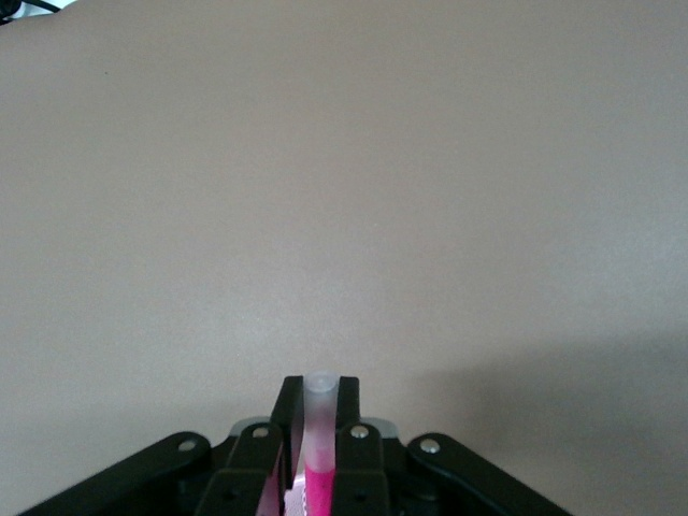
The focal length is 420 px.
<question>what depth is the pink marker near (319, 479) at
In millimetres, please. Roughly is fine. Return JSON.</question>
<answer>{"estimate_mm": 160}</answer>
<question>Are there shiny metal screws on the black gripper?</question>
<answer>Yes, there are.</answer>
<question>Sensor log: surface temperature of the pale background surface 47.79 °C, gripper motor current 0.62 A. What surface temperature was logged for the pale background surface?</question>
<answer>The logged surface temperature was 47.79 °C.</answer>
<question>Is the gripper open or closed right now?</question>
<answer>The gripper is closed around an object.</answer>
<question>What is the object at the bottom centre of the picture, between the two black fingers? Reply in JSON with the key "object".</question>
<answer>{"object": "a tube-shaped item, frosty and translucent at the top and bright pink lower down"}</answer>
